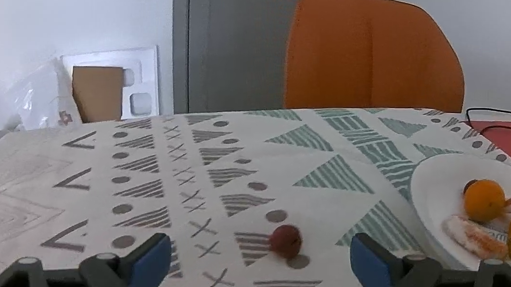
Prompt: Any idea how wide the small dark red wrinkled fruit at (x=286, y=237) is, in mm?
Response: 24 mm.

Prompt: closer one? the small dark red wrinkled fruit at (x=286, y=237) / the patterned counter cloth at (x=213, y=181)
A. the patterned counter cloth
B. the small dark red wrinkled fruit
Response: B.

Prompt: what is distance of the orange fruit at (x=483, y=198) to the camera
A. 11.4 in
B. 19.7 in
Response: A.

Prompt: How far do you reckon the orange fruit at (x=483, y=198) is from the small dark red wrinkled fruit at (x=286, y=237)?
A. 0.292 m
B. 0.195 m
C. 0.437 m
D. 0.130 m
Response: B.

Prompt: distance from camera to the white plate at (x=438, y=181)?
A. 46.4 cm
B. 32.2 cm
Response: B.

